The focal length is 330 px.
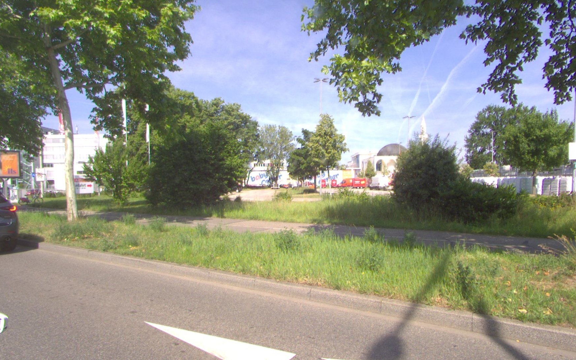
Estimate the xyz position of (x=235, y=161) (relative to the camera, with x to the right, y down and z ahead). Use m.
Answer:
(-3.24, -1.09, 20.17)

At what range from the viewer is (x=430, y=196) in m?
13.0

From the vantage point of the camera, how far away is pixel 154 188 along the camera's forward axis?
2078cm

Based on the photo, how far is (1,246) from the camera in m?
9.44

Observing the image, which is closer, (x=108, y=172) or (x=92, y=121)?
(x=92, y=121)

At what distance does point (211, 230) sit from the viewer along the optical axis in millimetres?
10966

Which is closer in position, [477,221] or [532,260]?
[532,260]

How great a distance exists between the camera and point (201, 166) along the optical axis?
1871 cm

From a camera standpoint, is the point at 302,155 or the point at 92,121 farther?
the point at 302,155

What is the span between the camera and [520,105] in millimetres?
7077

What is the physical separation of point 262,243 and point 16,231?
20.3 feet

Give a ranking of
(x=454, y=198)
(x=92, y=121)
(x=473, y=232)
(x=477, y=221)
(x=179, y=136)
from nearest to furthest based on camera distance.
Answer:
(x=473, y=232)
(x=477, y=221)
(x=454, y=198)
(x=179, y=136)
(x=92, y=121)

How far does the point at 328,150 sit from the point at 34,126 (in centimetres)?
1831

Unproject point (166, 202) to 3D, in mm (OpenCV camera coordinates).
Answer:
(-7707, 1369, 20819)

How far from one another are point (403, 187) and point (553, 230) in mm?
5058

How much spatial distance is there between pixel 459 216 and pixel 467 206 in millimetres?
551

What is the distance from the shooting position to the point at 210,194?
19.5 metres

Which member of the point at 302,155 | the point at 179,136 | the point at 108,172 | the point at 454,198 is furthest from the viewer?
the point at 302,155

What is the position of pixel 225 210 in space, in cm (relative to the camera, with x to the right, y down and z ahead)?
(-325, 152, 1713)

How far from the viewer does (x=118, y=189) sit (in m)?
25.0

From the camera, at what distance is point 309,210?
50.0 ft

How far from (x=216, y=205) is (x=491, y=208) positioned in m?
13.4

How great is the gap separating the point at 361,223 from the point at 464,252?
6.08m
